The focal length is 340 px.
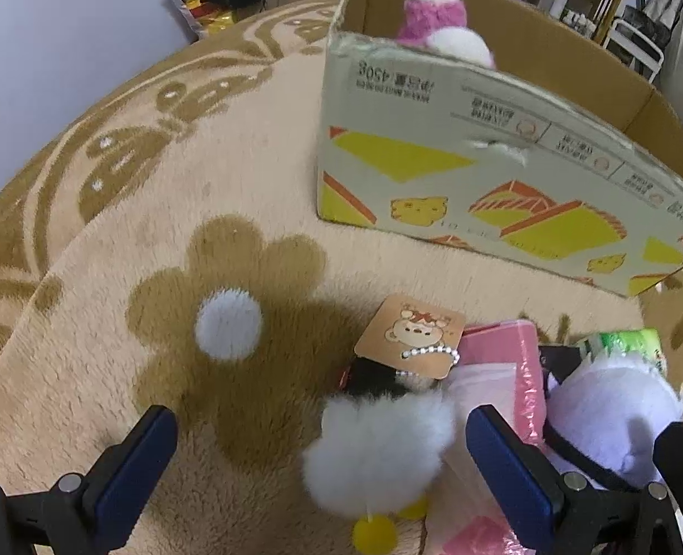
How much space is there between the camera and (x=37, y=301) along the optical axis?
0.458 feet

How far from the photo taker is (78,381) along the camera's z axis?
4.91 inches

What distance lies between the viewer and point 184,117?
236mm

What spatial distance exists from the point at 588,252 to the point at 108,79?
4.026 ft

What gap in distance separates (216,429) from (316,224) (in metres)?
0.116

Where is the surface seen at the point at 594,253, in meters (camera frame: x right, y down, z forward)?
(0.147, -0.017, 0.160)

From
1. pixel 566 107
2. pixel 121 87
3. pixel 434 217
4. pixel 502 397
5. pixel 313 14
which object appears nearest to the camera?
pixel 566 107

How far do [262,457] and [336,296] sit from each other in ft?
0.270

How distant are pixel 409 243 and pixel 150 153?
0.633ft

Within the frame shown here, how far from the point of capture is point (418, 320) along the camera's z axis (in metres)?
0.150

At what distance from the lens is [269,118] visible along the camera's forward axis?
22.2cm

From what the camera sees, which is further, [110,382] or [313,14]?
[313,14]

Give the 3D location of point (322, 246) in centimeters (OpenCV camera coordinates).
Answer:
(-1.0, -1.7, 18.0)

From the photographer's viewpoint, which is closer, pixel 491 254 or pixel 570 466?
pixel 570 466

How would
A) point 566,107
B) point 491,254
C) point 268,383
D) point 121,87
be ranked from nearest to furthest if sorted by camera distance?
point 566,107 < point 268,383 < point 491,254 < point 121,87

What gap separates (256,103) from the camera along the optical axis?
0.229 m

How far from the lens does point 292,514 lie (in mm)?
117

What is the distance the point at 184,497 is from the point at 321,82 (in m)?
0.292

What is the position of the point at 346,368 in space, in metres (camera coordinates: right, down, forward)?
(0.002, 0.040, 0.150)

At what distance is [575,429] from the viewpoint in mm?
101

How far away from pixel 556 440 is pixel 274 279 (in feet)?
0.484

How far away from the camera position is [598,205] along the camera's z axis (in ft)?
0.417

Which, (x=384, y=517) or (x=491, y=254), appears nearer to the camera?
(x=384, y=517)
